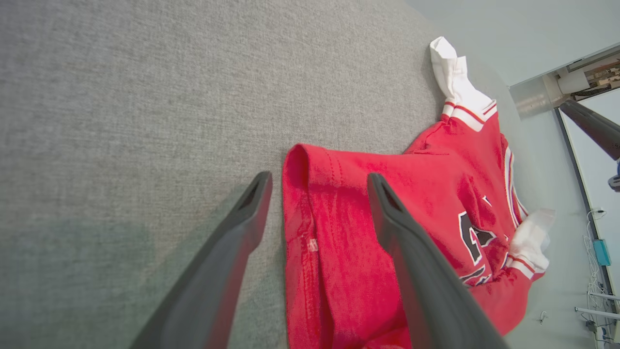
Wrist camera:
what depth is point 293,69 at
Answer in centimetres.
about 15.7 centimetres
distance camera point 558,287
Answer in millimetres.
about 1561 millimetres
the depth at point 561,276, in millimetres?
about 1654 millimetres
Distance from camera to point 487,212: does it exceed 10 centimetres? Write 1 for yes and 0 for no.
1
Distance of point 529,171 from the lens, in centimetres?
about 46.1 centimetres
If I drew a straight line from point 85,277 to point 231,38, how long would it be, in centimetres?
about 13.4 centimetres
